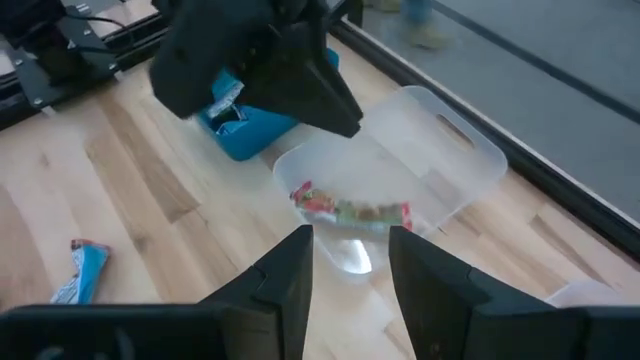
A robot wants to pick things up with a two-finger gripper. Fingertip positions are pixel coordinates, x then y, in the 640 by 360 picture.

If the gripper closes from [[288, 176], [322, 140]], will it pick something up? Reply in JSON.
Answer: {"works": false, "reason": "finger_hits_object"}

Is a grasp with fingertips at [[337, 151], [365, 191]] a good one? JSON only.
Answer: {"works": false, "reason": "misses"}

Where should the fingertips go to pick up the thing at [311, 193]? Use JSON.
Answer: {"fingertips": [[269, 190], [330, 139]]}

